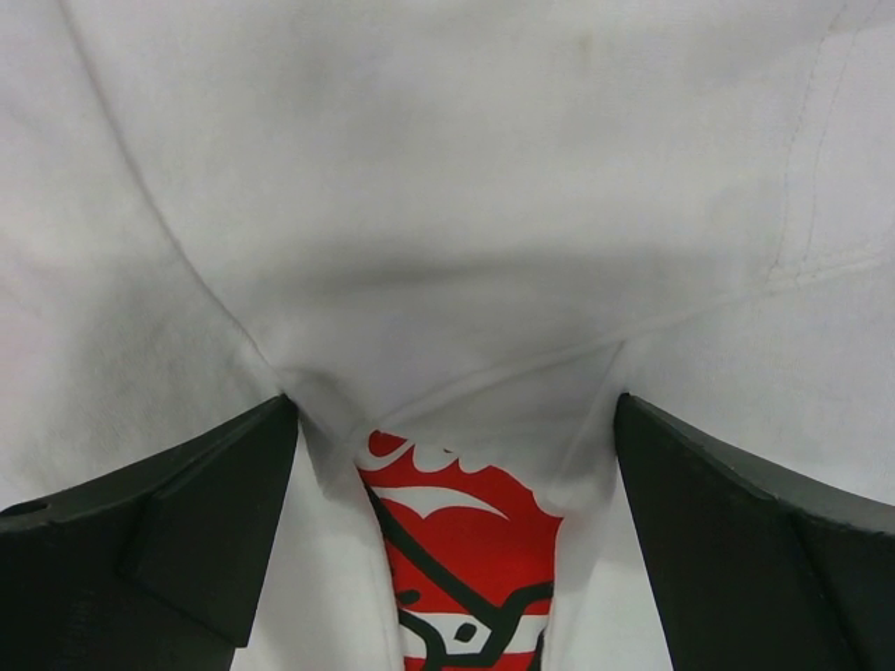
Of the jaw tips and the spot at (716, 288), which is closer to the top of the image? the spot at (716, 288)
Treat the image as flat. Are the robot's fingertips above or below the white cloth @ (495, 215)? below
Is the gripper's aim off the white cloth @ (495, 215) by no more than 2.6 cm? no
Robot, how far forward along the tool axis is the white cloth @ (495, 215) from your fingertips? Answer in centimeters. 2.6
